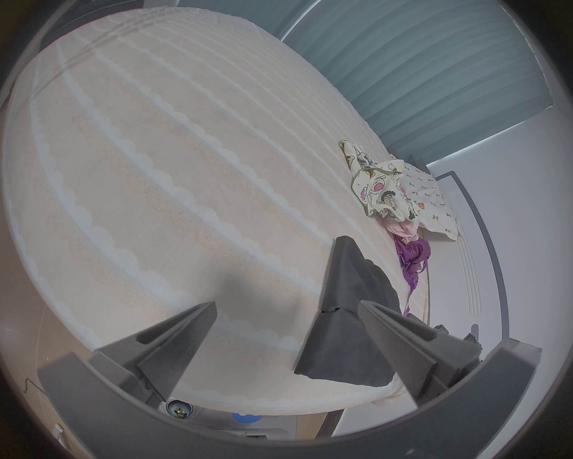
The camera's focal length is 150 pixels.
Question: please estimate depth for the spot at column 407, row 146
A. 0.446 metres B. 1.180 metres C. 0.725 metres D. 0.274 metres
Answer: B

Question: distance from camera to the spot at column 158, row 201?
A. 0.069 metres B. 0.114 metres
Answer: B

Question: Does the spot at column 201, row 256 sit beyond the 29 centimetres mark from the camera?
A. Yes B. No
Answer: B

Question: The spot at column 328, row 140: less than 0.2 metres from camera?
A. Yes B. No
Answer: B

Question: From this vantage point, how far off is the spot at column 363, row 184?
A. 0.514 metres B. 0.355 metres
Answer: B

